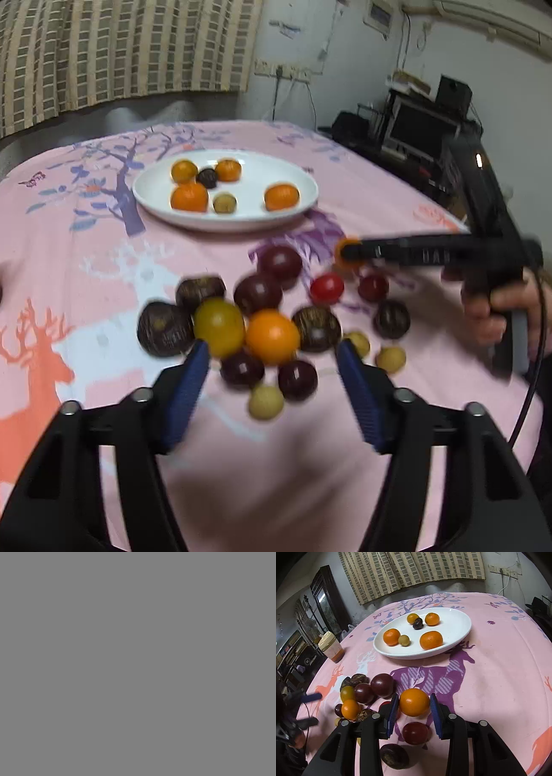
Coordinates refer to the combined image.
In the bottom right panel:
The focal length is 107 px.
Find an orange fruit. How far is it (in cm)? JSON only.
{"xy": [414, 702], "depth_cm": 11.3}
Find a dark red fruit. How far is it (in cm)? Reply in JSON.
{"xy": [415, 732], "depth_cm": 10.4}
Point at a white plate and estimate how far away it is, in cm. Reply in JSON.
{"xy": [458, 632], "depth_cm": 22.1}
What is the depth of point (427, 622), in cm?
27.6
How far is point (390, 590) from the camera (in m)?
0.786
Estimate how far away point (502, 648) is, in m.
0.160
